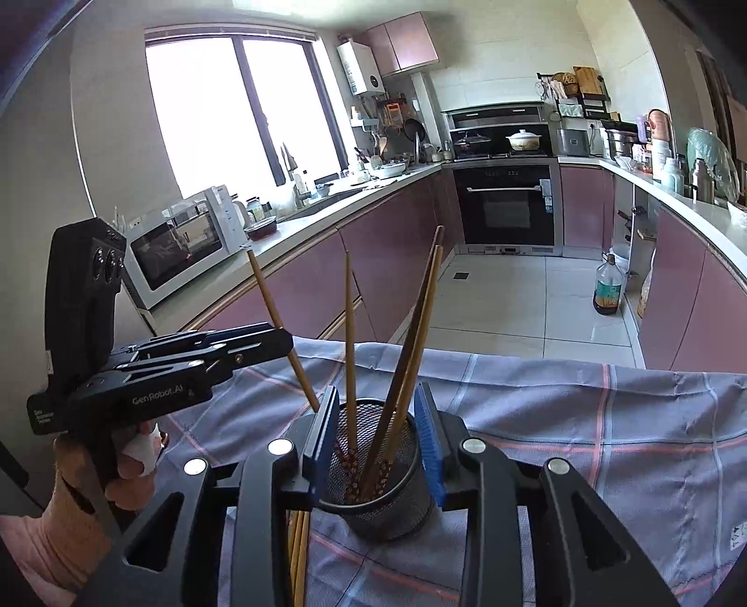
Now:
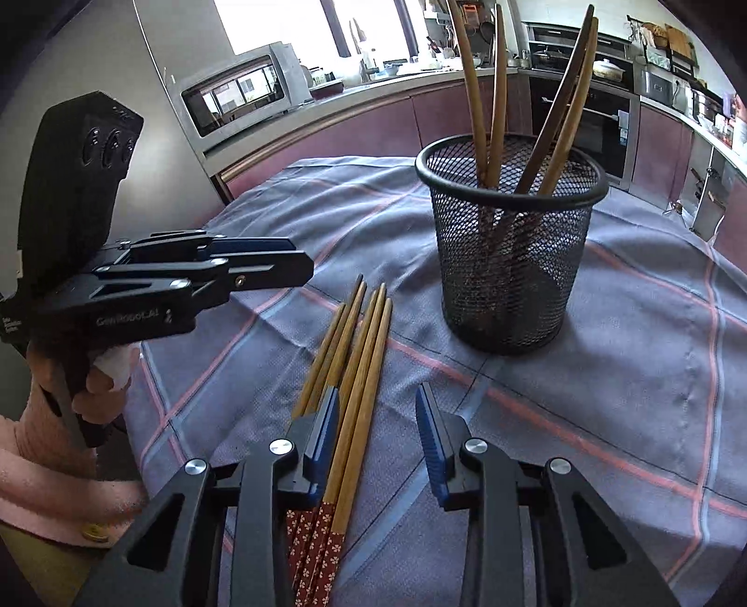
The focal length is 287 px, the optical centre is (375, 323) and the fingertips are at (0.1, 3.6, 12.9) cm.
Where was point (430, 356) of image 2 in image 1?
[335, 545]
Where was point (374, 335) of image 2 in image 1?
[300, 530]
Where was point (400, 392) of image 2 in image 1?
[320, 568]
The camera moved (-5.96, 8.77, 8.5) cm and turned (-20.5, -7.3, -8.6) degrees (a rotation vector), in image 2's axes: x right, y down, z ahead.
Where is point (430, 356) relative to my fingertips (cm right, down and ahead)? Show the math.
Match in image 1: (335, 545)
Lens distortion: too large to triangulate
Depth ≈ 16.2 cm
Right of the camera = (x − centre x) × depth ÷ focal length = (430 − 375) × 16.2 ÷ 287 = 3.1 cm
Down from the camera = (y − centre y) × depth ÷ focal length = (356 − 323) × 16.2 ÷ 287 = 1.9 cm
From the fingertips = (right, down, depth) − fingertips = (3.1, 1.9, 16.2) − (0.1, 3.6, 12.9) = (3.0, -1.7, 3.3) cm
Is that point where the fingertips would close? no
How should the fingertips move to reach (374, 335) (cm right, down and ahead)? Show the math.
Match in image 1: (300, 530)
Lens distortion: too large to triangulate
Depth ≈ 17.8 cm
Right of the camera = (x − centre x) × depth ÷ focal length = (374 − 375) × 17.8 ÷ 287 = -0.1 cm
Down from the camera = (y − centre y) × depth ÷ focal length = (335 − 323) × 17.8 ÷ 287 = 0.7 cm
From the fingertips = (right, down, depth) − fingertips = (-0.1, 0.7, 17.8) − (0.1, 3.6, 12.9) = (-0.2, -2.9, 4.9) cm
Is that point where the fingertips would close? no
